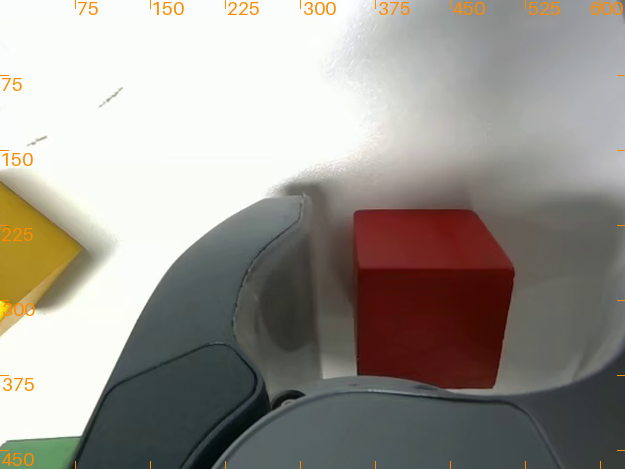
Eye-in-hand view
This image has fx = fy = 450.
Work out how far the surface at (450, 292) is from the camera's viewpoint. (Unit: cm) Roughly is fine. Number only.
12
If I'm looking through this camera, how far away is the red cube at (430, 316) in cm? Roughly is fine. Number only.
12
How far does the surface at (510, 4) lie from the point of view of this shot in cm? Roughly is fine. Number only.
12
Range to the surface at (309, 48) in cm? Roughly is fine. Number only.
13
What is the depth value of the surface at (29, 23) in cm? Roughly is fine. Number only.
13
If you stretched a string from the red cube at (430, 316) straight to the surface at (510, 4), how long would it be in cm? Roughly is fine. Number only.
9
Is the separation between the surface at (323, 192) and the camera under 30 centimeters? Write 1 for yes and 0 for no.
1
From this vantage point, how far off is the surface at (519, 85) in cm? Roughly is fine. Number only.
13
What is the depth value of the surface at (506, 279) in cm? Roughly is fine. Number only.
11
